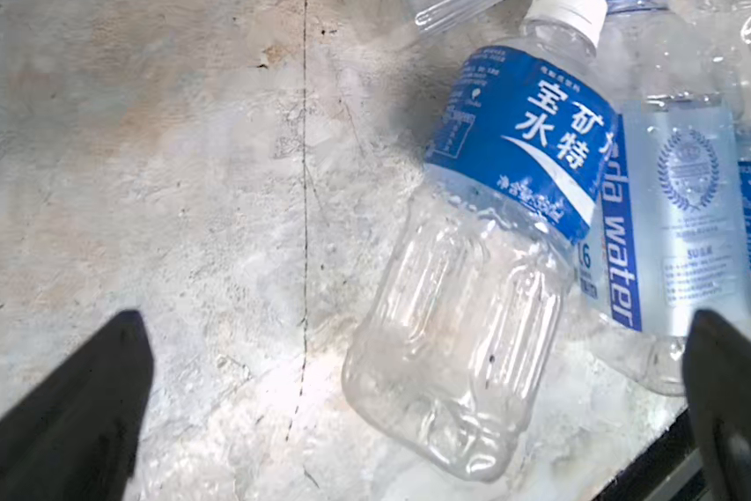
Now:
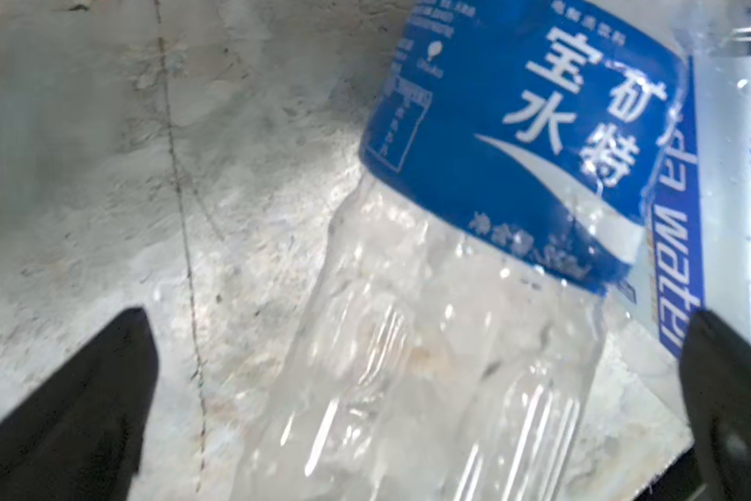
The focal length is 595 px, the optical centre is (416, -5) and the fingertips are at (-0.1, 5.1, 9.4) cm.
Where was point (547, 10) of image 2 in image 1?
[538, 71]
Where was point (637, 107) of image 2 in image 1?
[587, 127]
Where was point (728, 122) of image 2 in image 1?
[644, 155]
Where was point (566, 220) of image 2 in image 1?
[550, 182]
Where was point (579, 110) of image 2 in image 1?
[556, 124]
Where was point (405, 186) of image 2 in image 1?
[459, 166]
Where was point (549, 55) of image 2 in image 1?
[539, 94]
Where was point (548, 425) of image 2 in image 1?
[539, 317]
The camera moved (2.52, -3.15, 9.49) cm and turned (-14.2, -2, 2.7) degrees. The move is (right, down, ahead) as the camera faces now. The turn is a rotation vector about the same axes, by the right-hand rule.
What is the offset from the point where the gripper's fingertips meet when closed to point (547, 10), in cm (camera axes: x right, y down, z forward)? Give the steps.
Match in image 1: (538, 71)
Lens distortion: small
With the camera's turn undone = (538, 71) rotated by (14.2, 2, -2.7) degrees = (560, -84)
Parallax in y = -84 - 10 = -94 px
Pixels from centre = -84 - (-5) = -79 px
Depth = (focal length * move down - pixels from centre * move ahead) / parallax = (595 * (-3.15) - (-79) * 9.49) / (-94) = (-1874.25 - (-749.71)) / (-94) = -1124.54 / (-94) = 12.0 cm
Right of the camera = (x - centre x) * depth / focal length = (547 - 416) * 12.0 / 595 = 2.6 cm
Down from the camera = (y - centre y) * depth / focal length = (10 - (-5)) * 12.0 / 595 = 0.3 cm
From the fingertips = (right, down, depth) - fingertips = (2.6, 0.3, 12.0) - (-0.1, 5.1, 9.4) = (2.7, -4.8, 2.6) cm
Is that point where the fingertips would close? no
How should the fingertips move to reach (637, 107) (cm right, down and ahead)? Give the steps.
Match in image 1: (587, 127)
Lens distortion: small
With the camera's turn undone = (587, 127) rotated by (14.2, 2, -2.7) degrees = (608, -30)
Parallax in y = -30 - 107 = -137 px
Pixels from centre = -30 - (-5) = -25 px
Depth = (focal length * move down - pixels from centre * move ahead) / parallax = (595 * (-3.15) - (-25) * 9.49) / (-137) = (-1874.25 - (-237.25)) / (-137) = -1637 / (-137) = 11.9 cm
Right of the camera = (x - centre x) * depth / focal length = (637 - 416) * 11.9 / 595 = 4.4 cm
Down from the camera = (y - centre y) * depth / focal length = (107 - (-5)) * 11.9 / 595 = 2.2 cm
From the fingertips = (right, down, depth) - fingertips = (4.4, 2.2, 11.9) - (-0.1, 5.1, 9.4) = (4.5, -2.9, 2.5) cm
Is that point where the fingertips would close? no
